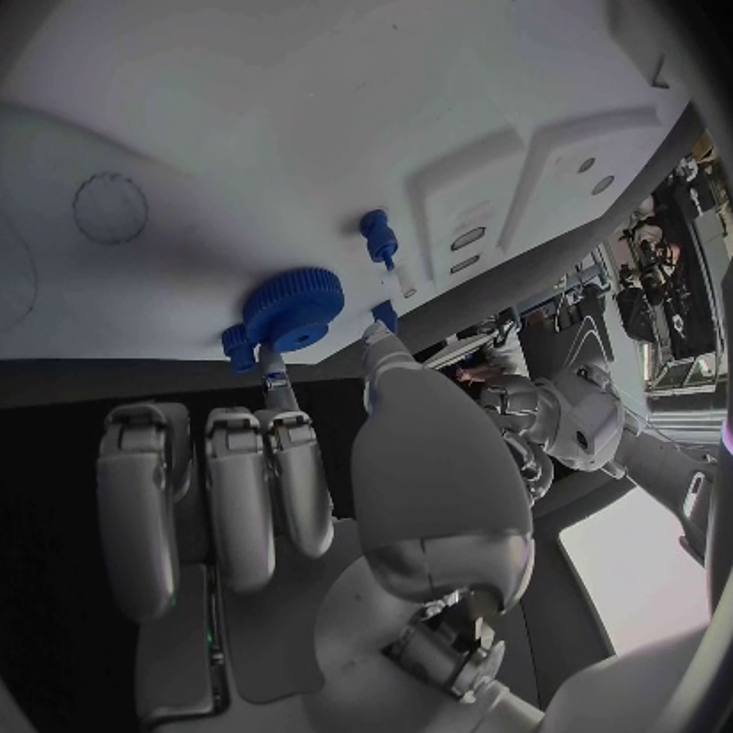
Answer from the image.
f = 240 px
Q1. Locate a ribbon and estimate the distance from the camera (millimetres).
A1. I don't see the ribbon anywhere in the frame.

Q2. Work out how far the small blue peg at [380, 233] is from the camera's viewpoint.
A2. 98 mm

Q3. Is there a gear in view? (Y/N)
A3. Y

